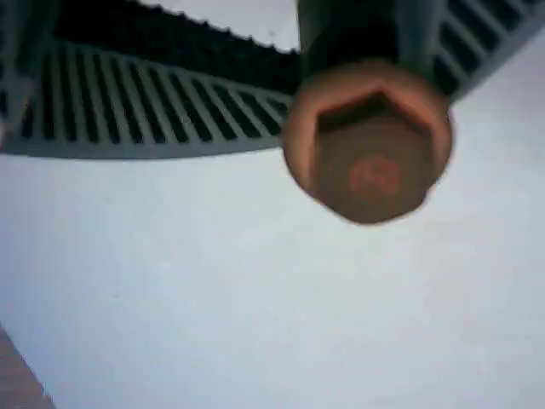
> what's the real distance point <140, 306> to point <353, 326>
0.126 m
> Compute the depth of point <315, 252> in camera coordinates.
0.245 m
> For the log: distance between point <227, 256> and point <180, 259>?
0.027 m
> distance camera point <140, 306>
0.191 m
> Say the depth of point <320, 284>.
0.237 m
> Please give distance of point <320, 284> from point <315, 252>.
0.020 m
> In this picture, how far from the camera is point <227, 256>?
0.219 m
